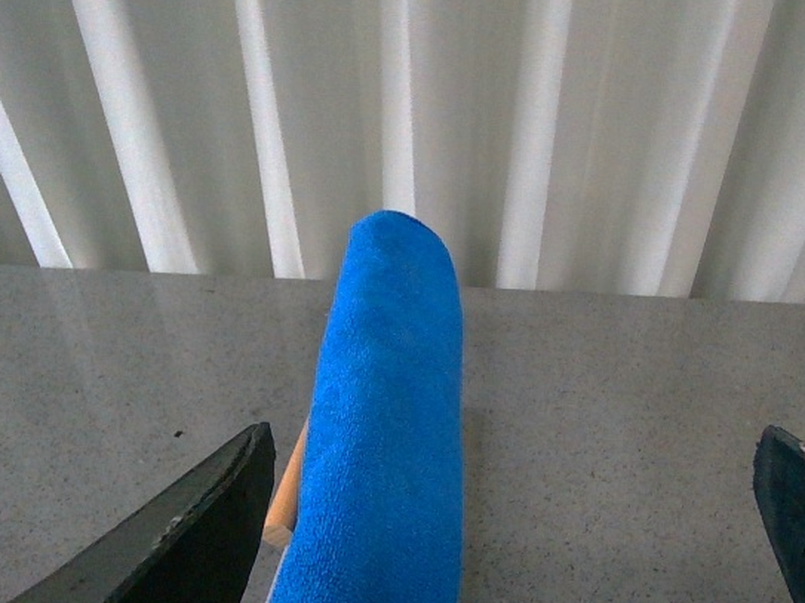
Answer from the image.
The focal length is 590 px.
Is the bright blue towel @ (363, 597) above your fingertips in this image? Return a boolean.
False

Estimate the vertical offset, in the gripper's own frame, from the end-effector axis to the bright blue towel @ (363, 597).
Down 13.0 centimetres

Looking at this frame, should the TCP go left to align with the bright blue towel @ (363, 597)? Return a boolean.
True

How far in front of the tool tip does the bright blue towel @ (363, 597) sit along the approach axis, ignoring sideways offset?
6.3 centimetres

